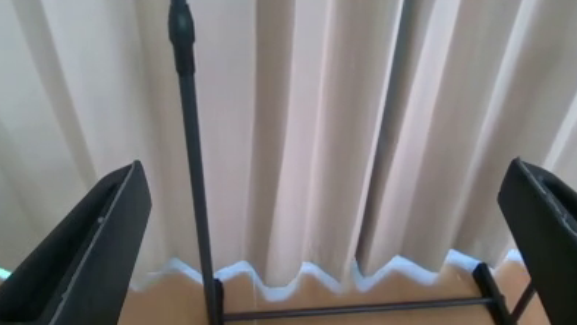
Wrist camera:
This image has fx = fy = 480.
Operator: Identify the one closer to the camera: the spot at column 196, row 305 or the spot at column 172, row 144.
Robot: The spot at column 172, row 144.
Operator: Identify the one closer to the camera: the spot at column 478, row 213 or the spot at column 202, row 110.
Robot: The spot at column 202, row 110.
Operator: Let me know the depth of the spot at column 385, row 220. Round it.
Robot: 1.2 meters.
